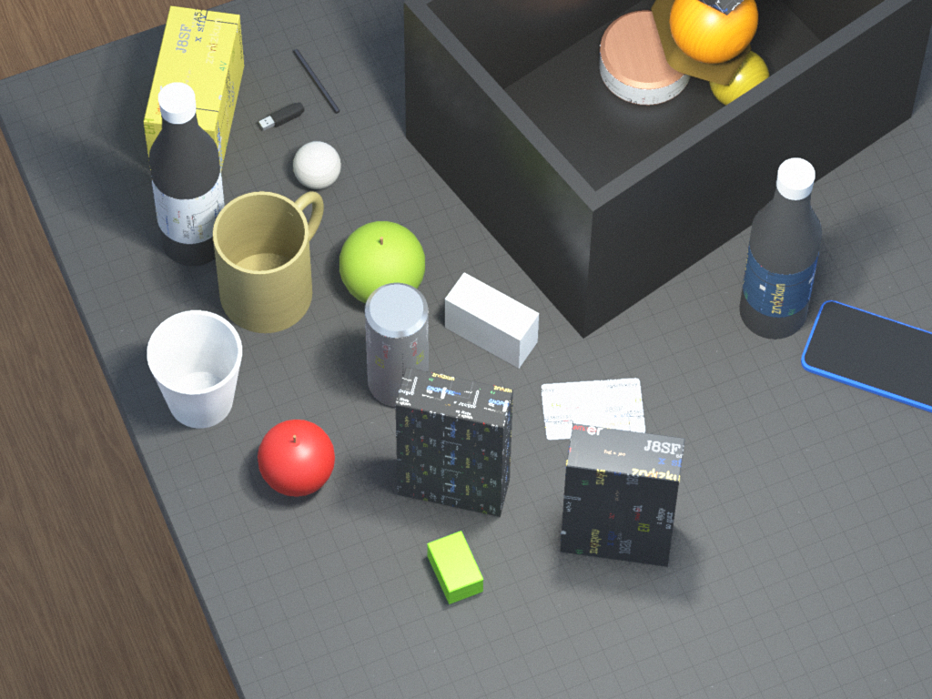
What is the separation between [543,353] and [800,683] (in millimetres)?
377

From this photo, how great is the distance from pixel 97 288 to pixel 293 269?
0.666 feet

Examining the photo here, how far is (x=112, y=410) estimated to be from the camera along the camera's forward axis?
149.91 inches

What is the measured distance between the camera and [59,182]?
316.2 centimetres

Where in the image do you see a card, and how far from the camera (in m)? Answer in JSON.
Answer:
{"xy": [592, 406], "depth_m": 3.056}

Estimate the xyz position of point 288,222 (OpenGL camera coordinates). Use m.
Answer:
(-0.154, 0.111, -3.062)

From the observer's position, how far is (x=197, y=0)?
13.326 ft

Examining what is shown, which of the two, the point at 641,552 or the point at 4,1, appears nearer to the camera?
the point at 641,552

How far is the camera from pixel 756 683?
2934 mm

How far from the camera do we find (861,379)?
10.046ft

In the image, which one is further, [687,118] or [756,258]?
[687,118]

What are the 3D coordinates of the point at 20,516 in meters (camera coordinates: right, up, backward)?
(-0.475, -0.178, -3.747)

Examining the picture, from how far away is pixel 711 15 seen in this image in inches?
118.98

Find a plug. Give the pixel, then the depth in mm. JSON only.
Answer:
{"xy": [282, 116], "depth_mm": 3183}

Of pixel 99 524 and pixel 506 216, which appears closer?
pixel 506 216

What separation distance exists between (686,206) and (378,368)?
29.9 centimetres

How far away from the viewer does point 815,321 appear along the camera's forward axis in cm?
309.0

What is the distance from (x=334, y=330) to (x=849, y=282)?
1.505 ft

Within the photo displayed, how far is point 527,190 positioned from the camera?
9.834ft
